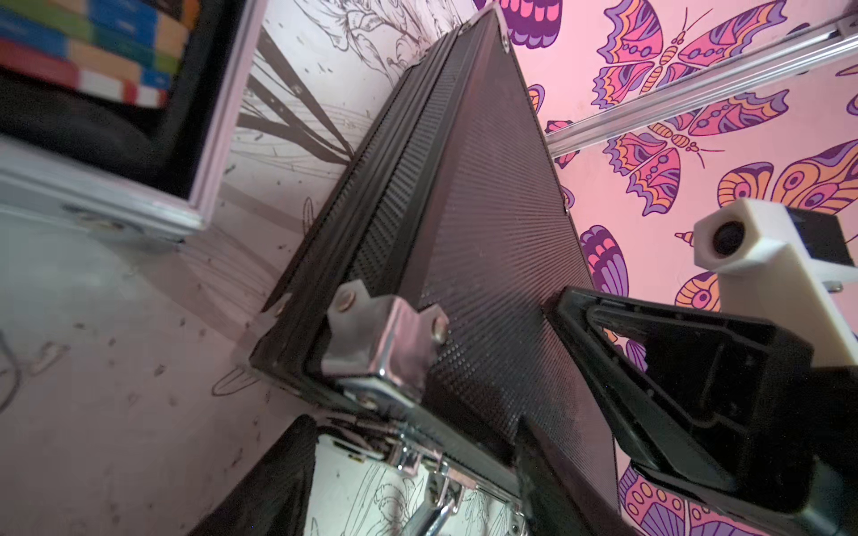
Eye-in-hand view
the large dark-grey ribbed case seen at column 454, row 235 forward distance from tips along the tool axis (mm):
19
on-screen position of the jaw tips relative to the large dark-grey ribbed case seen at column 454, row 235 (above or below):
below
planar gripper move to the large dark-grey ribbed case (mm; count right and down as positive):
11, -55
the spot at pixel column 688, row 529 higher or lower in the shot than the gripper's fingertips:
lower
